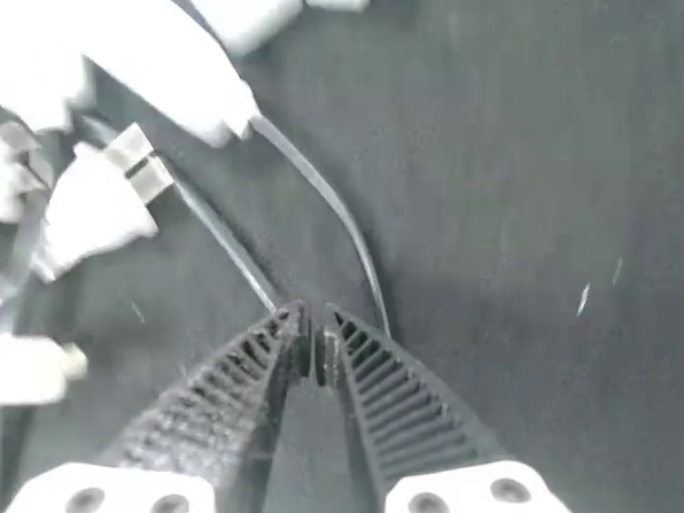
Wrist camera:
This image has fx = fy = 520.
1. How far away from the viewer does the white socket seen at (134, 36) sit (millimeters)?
Roughly 145 millimeters.
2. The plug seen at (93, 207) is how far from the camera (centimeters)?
Maybe 15.3 centimeters.
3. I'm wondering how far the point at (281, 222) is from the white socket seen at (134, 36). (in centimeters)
Estimated: 6.6 centimeters.
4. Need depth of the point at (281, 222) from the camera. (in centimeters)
I'd say 15.5 centimeters.
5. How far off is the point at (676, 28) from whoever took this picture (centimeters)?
I'd estimate 14.7 centimeters.
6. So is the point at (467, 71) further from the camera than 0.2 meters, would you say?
no
